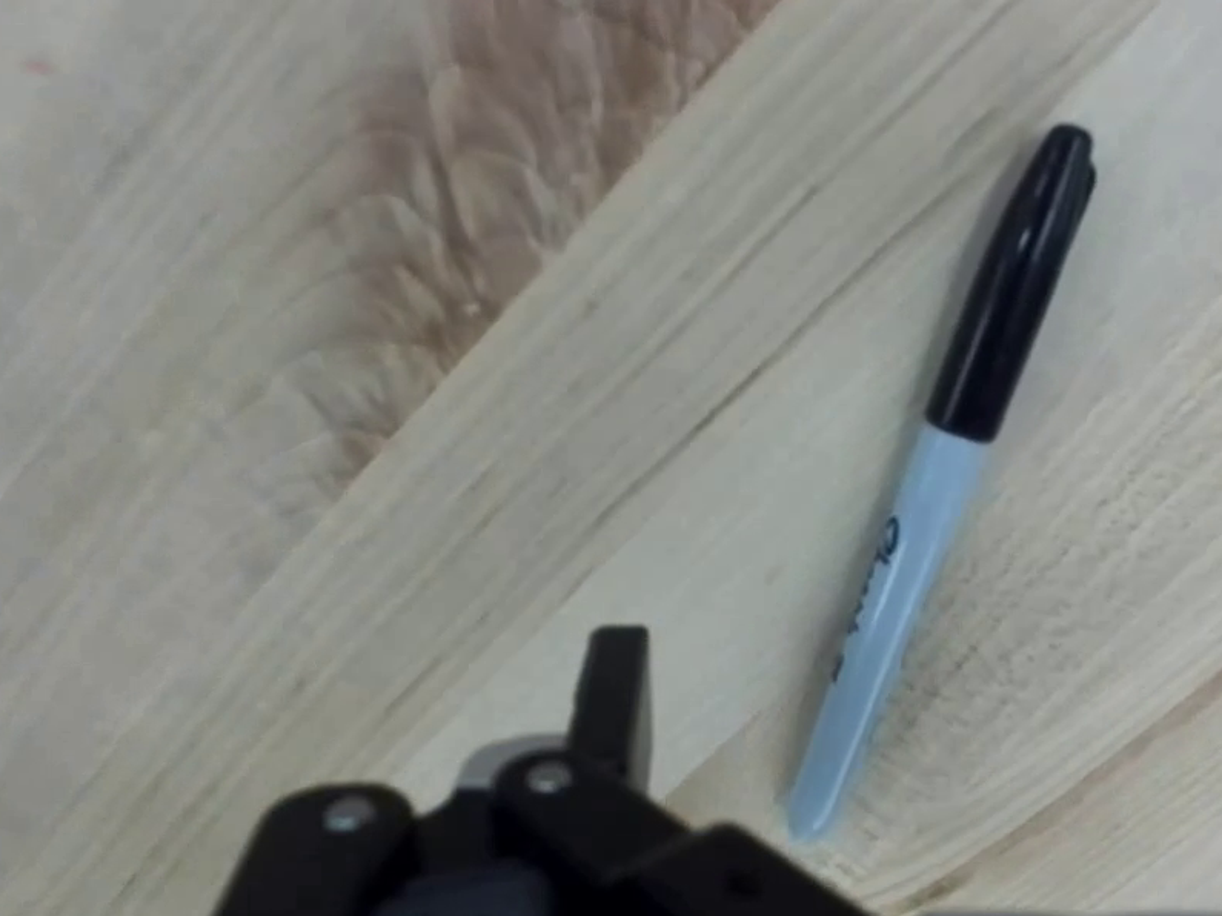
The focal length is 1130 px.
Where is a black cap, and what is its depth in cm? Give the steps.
Pixel: (1016, 278)
Endpoints: (956, 433), (1075, 128)
Span in pixels = √((1075 - 956)² + (433 - 128)²) = 327 px
Physical span ≈ 5.0 cm
Depth = focal length · physical span / span in pixels = 1130 · 5.0 / 327 = 17.3 cm
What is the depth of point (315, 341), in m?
0.193
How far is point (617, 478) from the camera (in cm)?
20.2
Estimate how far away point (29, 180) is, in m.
0.183
